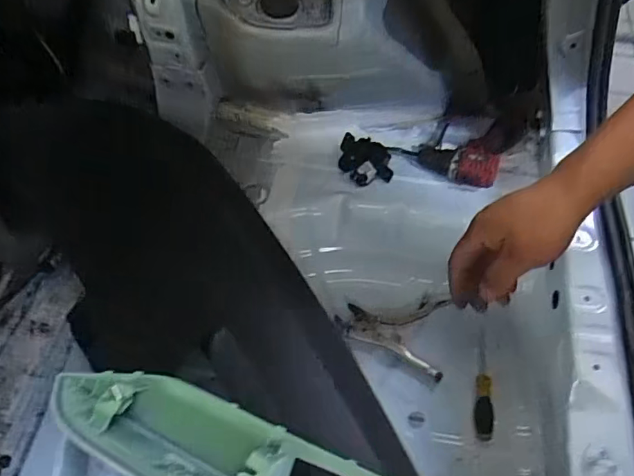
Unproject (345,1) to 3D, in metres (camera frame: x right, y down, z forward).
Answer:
(0.046, -0.360, 0.831)

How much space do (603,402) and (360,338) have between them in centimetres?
41.0

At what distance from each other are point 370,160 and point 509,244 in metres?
0.552

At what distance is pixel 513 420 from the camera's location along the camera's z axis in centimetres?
84.9

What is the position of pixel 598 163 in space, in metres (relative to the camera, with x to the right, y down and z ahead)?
(0.228, -0.059, 0.413)

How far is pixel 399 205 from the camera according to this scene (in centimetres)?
95.9

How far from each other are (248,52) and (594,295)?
656 millimetres

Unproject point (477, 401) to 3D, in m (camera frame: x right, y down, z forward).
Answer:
(0.281, 0.286, 0.871)

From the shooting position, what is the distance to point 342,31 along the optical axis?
87.0 centimetres

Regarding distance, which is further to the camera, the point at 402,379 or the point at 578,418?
the point at 402,379

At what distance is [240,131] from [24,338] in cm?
51.4

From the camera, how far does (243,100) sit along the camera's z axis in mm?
981

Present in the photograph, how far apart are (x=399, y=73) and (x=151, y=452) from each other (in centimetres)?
82.1

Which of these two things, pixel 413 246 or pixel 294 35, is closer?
pixel 294 35

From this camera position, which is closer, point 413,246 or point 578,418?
point 578,418

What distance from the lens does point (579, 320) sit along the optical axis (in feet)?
2.319

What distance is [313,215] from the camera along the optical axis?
0.952 metres

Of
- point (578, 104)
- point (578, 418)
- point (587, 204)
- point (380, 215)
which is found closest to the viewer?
point (587, 204)

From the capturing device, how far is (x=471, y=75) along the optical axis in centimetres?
104.7

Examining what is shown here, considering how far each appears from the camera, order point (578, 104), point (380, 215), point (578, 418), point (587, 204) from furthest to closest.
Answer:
1. point (380, 215)
2. point (578, 104)
3. point (578, 418)
4. point (587, 204)

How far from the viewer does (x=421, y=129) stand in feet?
3.401

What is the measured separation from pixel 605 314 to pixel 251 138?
2.240 feet

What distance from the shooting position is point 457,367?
894 millimetres
